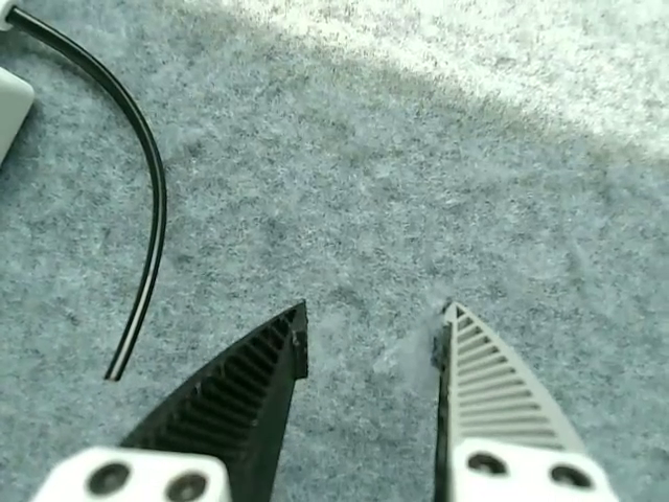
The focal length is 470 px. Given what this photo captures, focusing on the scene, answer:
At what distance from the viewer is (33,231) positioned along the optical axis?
151 mm

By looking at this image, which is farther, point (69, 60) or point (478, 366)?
point (69, 60)

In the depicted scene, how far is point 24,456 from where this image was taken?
0.154 meters

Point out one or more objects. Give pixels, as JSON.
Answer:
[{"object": "thin black cord", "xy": [159, 208]}]

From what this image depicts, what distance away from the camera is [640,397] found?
15.9cm

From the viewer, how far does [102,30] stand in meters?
0.150

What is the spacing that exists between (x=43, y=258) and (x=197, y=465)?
11.1cm

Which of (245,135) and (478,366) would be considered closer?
(478,366)

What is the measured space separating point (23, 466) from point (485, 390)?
15.1 cm

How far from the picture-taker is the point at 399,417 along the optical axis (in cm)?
15.7

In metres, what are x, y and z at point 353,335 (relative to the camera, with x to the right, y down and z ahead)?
(0.006, 0.028, 0.156)

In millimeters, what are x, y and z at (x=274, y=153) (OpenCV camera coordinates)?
(-20, -32, 153)

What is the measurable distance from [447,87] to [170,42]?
90 millimetres

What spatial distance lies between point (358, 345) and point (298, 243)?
3.9 centimetres

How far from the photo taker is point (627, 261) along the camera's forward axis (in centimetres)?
15.7

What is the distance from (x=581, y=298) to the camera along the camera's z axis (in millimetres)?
157

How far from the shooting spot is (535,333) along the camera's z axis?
158 mm
